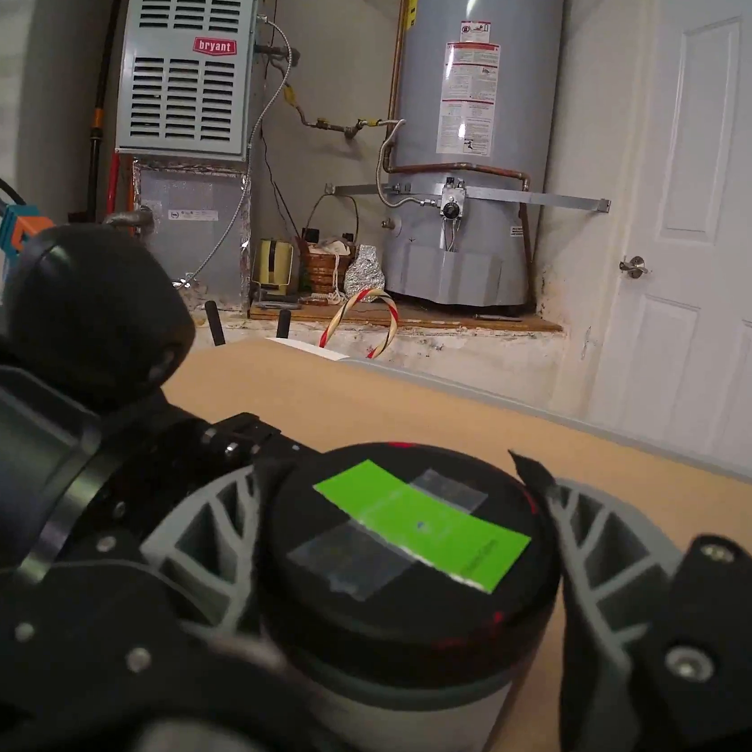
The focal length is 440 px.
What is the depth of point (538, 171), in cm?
160.6
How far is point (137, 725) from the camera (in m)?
0.043
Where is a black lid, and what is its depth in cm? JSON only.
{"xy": [426, 631], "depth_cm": 7.3}
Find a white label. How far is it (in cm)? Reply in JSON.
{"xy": [175, 213], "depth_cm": 131.4}
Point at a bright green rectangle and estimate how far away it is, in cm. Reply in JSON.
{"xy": [474, 550], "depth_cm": 8.9}
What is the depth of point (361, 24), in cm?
176.1
